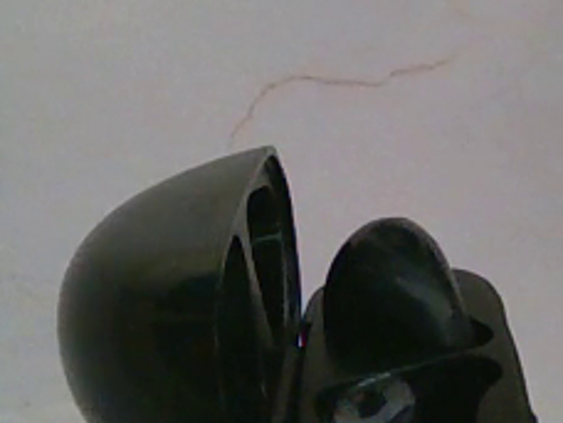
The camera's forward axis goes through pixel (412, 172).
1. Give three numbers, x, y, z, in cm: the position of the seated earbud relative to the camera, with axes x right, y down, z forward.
[-0.1, 1.0, 8.8]
